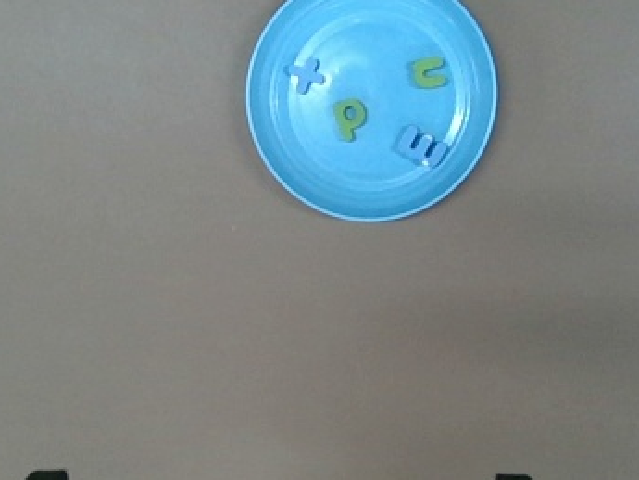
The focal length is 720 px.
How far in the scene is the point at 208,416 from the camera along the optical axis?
0.649 m

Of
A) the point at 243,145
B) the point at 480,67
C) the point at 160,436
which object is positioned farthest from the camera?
the point at 160,436

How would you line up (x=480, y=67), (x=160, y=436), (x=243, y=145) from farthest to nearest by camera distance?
1. (x=160, y=436)
2. (x=243, y=145)
3. (x=480, y=67)

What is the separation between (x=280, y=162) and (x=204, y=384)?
21.3 cm

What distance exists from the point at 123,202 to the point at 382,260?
9.00 inches

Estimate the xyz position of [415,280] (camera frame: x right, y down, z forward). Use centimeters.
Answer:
(8.3, 3.5, 61.8)

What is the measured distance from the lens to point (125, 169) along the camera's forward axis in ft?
2.020

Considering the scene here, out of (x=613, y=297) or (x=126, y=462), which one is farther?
(x=126, y=462)

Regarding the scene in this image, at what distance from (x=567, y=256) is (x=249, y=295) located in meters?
0.276

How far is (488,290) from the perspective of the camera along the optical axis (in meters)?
0.616

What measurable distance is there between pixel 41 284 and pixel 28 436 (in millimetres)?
146

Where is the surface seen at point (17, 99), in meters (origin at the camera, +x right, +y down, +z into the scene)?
(-0.256, -0.119, 0.610)

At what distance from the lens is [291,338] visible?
63.2 cm

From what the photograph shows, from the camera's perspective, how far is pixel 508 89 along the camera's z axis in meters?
0.588

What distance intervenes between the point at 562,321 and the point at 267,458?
29.0cm

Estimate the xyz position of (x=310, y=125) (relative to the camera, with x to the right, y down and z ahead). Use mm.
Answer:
(-8, -95, 597)

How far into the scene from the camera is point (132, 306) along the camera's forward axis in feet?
2.086

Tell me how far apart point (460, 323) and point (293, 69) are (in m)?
0.258

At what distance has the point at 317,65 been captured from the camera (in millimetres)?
588

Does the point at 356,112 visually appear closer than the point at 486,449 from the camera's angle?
Yes

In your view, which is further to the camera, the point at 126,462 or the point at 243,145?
the point at 126,462

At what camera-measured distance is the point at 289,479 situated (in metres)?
0.655

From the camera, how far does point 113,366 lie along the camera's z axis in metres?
0.646
